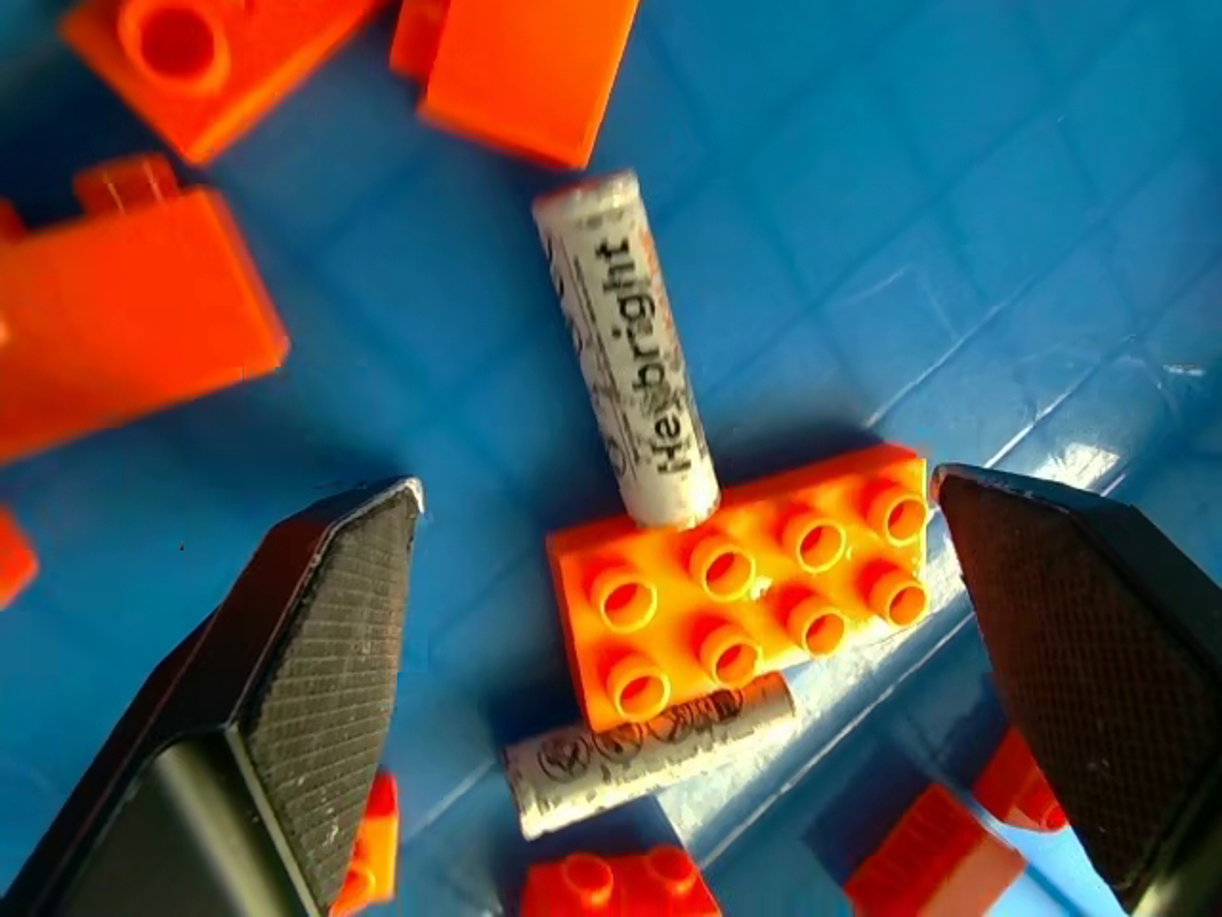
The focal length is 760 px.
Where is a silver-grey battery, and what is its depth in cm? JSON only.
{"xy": [592, 224], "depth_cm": 8.7}
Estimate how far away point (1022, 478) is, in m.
0.087
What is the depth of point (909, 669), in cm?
14.2
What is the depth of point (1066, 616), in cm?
7.4
